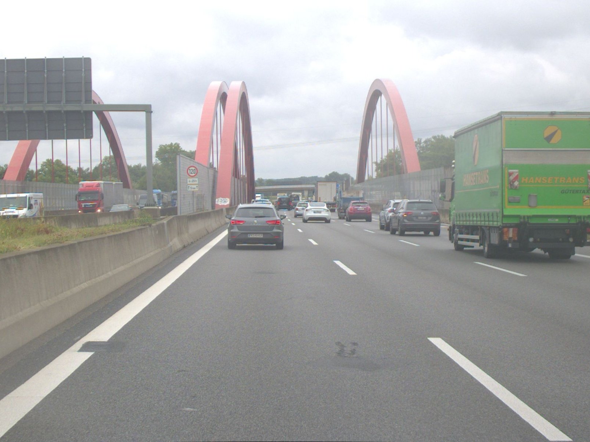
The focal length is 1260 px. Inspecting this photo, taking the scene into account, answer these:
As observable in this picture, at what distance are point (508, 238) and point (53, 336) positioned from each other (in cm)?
2007

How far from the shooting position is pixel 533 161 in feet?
100

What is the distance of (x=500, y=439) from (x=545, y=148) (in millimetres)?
23180

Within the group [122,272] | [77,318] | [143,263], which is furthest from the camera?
[143,263]

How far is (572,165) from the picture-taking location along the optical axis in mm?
30645

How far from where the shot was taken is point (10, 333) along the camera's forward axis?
1204cm

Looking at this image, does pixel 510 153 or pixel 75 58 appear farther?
pixel 75 58

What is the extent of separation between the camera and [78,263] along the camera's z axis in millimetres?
16799

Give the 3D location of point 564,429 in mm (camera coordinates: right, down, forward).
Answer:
(1825, 1403, 8589)

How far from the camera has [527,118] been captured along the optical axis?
30706mm

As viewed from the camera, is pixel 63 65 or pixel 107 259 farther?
pixel 63 65

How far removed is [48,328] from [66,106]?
210 feet

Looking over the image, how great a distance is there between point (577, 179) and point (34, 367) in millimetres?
21285

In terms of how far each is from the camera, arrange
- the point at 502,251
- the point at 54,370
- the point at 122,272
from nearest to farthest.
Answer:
the point at 54,370 → the point at 122,272 → the point at 502,251

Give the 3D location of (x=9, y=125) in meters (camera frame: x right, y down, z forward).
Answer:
(-17.51, -5.81, 77.08)

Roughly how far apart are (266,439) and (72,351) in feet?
16.5

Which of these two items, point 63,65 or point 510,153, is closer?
point 510,153

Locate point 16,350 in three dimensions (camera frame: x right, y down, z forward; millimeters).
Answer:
(-2663, 1231, 12040)

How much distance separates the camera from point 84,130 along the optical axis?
3038 inches

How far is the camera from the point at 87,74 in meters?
77.1

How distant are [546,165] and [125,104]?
48864 mm

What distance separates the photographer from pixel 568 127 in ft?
101

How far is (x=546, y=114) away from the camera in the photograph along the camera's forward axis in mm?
30666
